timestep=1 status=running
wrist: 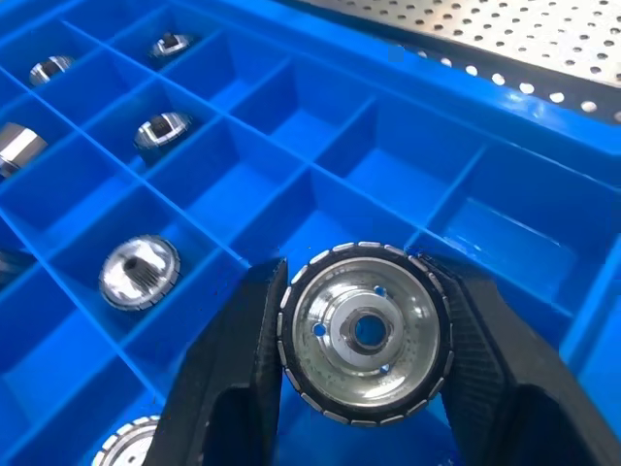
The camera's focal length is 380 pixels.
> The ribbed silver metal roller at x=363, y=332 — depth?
That's 3.2 in.
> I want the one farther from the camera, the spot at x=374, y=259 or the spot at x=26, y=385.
The spot at x=26, y=385, it's more distant.
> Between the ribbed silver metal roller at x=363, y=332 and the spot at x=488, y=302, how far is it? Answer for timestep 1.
That's roughly 1.0 in.
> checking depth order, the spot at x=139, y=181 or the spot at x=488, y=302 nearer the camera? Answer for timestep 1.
It looks like the spot at x=488, y=302 is nearer.
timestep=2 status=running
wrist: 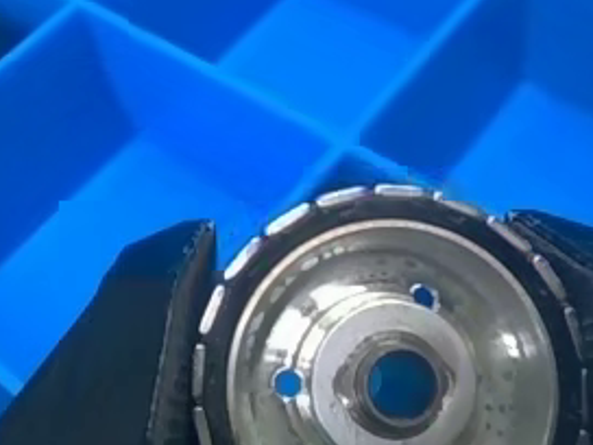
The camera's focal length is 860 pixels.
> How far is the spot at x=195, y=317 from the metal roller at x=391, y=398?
~0.9 in
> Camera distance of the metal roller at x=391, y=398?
That's 3.3 in.
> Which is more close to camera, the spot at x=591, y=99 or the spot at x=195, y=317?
Going with the spot at x=195, y=317.
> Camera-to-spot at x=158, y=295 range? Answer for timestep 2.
It's 3.3 in away.
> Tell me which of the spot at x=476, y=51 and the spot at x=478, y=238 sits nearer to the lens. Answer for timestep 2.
Closer: the spot at x=478, y=238
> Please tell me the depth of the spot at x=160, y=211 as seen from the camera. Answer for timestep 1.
Close to 7.1 in.
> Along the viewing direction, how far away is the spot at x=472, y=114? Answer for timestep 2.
Depth: 5.7 in.
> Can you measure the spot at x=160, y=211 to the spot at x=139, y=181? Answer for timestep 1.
The distance is about 0.7 in.
